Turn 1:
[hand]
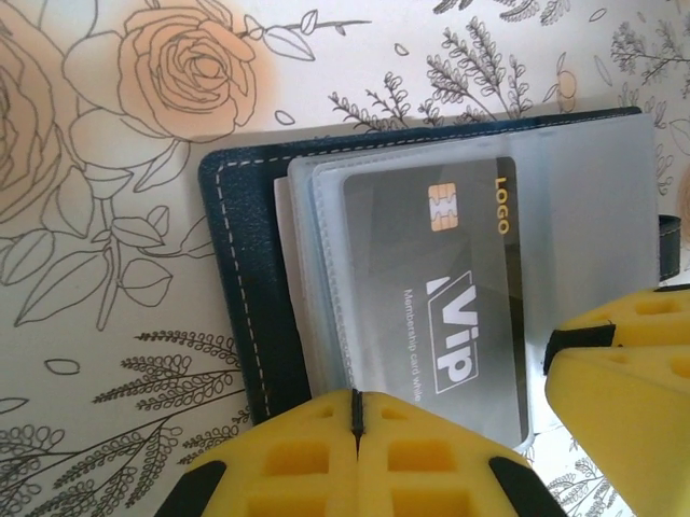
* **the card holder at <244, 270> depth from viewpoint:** 0.09 m
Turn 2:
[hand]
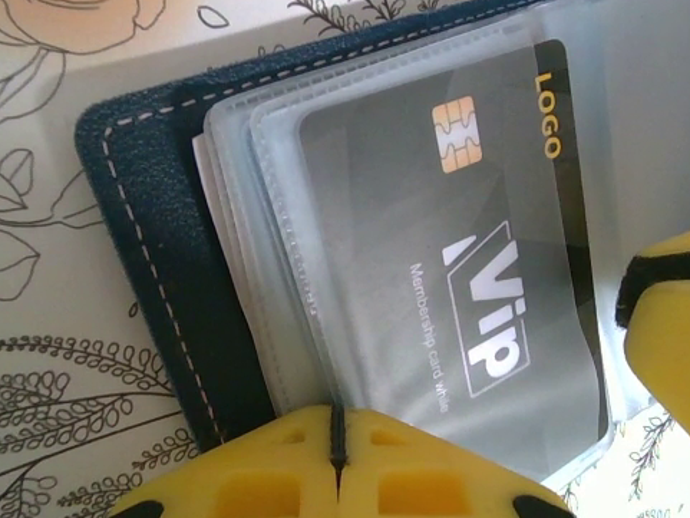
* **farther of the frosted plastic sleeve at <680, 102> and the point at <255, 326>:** The frosted plastic sleeve at <680, 102>
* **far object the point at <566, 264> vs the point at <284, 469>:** The point at <566, 264>
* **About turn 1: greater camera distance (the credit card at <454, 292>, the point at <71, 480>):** The credit card at <454, 292>
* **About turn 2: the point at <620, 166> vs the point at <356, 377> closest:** The point at <356, 377>
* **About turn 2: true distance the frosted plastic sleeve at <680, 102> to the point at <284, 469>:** 0.12 m
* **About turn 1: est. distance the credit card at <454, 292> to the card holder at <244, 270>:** 0.05 m
